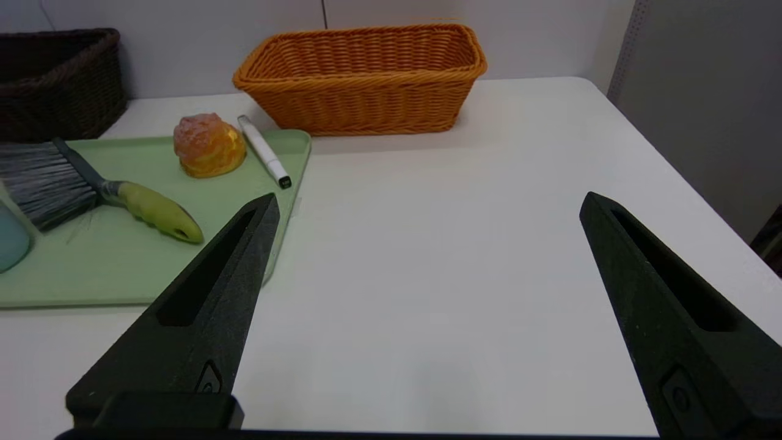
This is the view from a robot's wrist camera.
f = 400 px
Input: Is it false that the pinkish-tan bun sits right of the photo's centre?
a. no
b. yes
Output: b
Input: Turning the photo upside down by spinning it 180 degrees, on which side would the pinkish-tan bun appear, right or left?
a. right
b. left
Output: a
